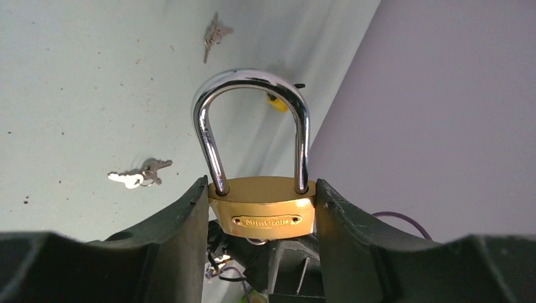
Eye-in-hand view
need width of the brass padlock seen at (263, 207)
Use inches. Roughly 1.8 inches.
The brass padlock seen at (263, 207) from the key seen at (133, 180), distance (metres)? Roughly 0.218 metres.
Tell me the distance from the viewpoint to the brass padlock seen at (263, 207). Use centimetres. Roughly 13.0 centimetres.
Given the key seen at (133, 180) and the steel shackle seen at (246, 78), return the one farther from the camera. The key.
